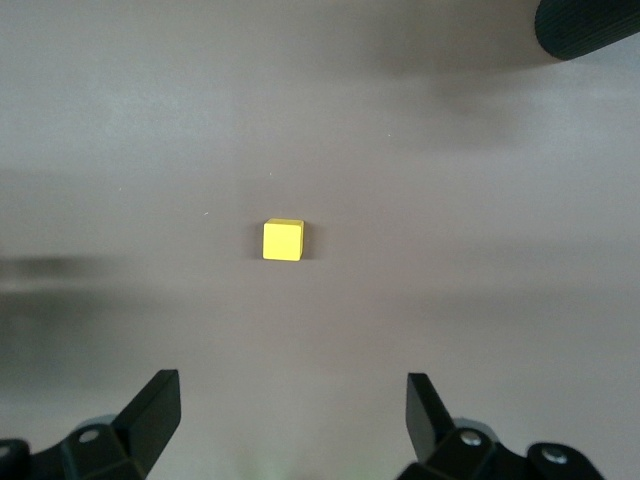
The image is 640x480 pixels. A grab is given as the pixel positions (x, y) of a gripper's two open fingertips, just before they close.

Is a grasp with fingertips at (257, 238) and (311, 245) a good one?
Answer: Yes

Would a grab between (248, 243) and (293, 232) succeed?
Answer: No

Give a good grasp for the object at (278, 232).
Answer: [[259, 237], [309, 239]]

